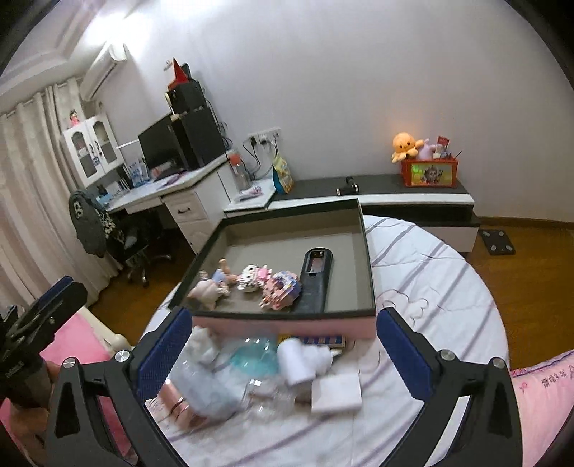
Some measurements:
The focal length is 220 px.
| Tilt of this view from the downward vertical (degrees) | 57 |
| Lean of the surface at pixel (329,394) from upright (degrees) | 89 |
